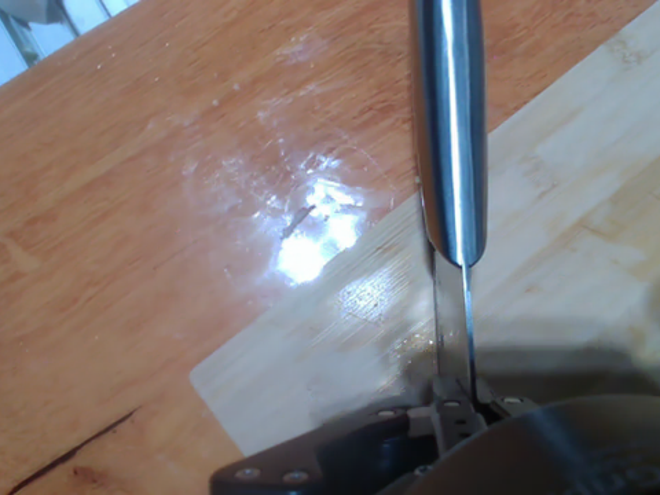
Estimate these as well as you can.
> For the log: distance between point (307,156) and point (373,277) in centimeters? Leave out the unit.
6.8
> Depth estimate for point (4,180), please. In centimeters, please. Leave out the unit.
30.4
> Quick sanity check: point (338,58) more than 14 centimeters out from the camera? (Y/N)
Y
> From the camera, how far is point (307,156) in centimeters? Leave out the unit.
29.5
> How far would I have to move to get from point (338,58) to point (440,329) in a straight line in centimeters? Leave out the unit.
13.6
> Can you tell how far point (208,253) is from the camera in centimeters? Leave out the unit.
29.4
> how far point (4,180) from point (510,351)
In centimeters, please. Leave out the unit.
24.8
